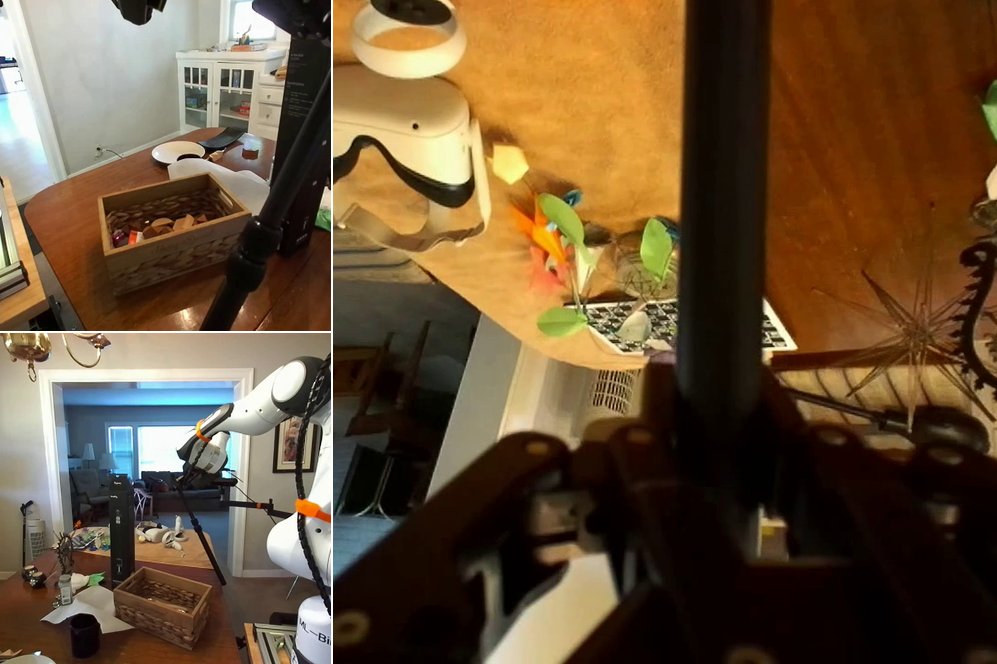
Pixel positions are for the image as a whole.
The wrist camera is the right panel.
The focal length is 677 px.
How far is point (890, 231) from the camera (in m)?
0.73
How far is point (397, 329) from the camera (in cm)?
303.6
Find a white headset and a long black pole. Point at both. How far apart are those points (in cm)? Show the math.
White headset: pixel (393, 128), depth ≈ 61.3 cm
Long black pole: pixel (724, 213), depth ≈ 13.5 cm
Difference across the image ≈ 25.4 cm
Depth difference = 61.3 - 13.5 = 47.8 cm
Distance = √(difference across the image² + depth difference²) = √(25.4² + 47.8²) = 54.1 cm
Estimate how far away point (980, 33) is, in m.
0.51
